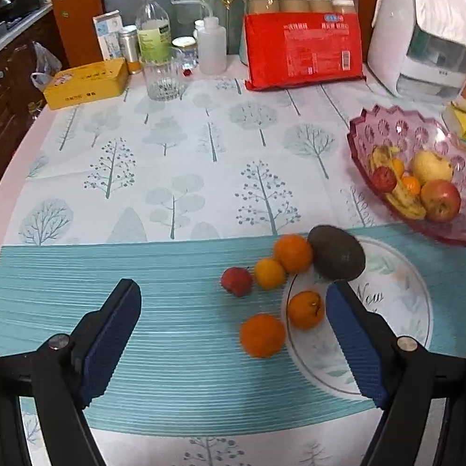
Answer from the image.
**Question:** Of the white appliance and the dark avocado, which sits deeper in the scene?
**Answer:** the white appliance

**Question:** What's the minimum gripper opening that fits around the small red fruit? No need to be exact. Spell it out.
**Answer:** thirty-five millimetres

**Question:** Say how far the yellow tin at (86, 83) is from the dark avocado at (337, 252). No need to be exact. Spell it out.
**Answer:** five hundred fifty-nine millimetres

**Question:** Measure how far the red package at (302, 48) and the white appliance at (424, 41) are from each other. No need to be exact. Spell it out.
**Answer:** two hundred eighty millimetres

